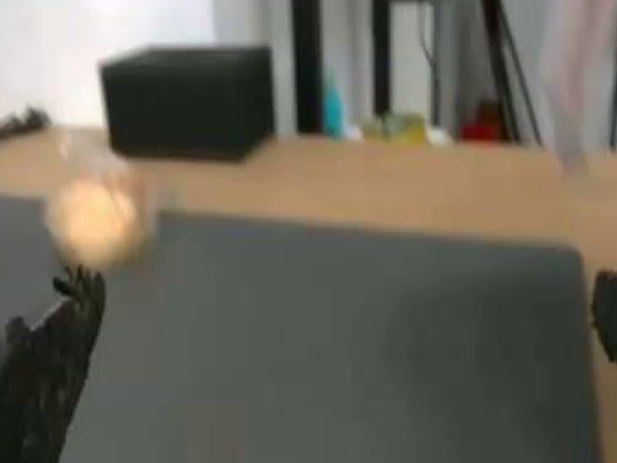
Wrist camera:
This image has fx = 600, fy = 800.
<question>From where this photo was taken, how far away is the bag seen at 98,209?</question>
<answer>52.3 centimeters</answer>
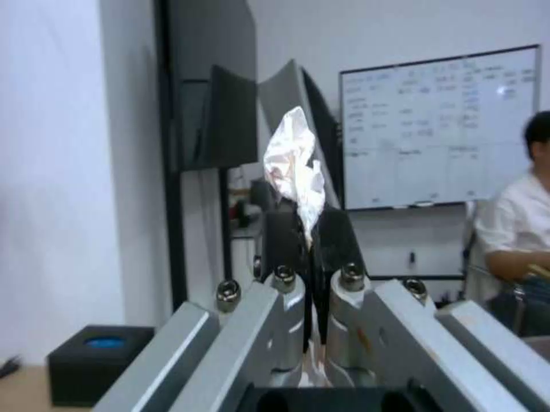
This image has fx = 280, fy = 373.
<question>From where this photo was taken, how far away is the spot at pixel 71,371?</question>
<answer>60.5 centimeters</answer>
